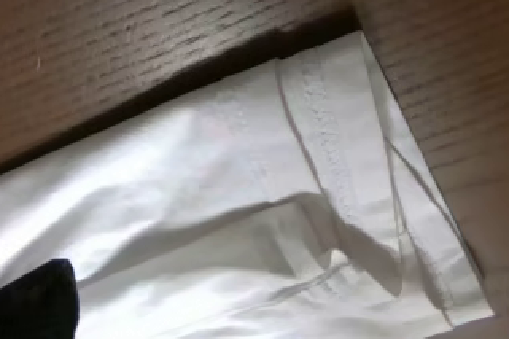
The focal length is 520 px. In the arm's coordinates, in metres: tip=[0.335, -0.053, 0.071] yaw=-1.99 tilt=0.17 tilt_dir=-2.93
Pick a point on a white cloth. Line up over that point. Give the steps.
White cloth: pixel (245, 218)
Where the gripper would land: (270, 90)
Error right in the image: about -0.011 m
Error up in the image: about -0.056 m
Image right, in the arm's axes = (cos(yaw), sin(yaw)) = (cos(-1.99), sin(-1.99)) = (-0.407, -0.913)
Image up, in the arm's axes = (-sin(yaw), cos(yaw)) = (0.913, -0.407)
Move = error right * image right + error up * image up = -0.011 * (-0.407, -0.913) + (-0.056) * (0.913, -0.407) = (-0.047, 0.033) m
New position = tip + move = (0.335, -0.053) + (-0.047, 0.033) = (0.288, -0.020) m
Length of the move = sqrt((-0.047)^2 + 0.033^2) = 0.057 m
Lined up to begin with (within 0.02 m)? 0.057 >= 0.02, so no
